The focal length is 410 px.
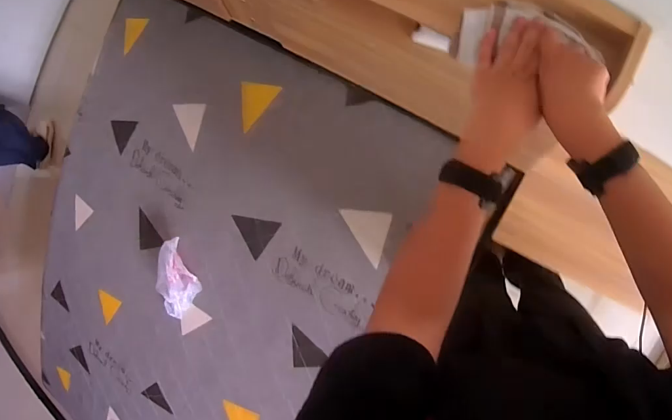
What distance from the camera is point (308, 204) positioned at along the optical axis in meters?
1.024

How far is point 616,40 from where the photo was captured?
342mm

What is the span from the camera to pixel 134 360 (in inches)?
50.19

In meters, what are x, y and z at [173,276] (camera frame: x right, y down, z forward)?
(-0.477, 0.194, 1.088)

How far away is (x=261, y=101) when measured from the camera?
3.383ft

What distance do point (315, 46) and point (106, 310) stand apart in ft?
3.862

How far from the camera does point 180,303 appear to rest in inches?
44.75

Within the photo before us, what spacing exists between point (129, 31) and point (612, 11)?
138.3 centimetres

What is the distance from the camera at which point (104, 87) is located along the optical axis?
121.9 cm

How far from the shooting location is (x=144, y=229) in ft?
3.941

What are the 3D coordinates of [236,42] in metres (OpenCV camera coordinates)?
(-0.301, -0.446, 1.039)

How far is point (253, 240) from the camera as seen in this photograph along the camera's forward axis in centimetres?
108.0

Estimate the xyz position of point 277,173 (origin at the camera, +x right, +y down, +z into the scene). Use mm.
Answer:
(-154, -91, 1047)

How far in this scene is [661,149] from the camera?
65.0cm
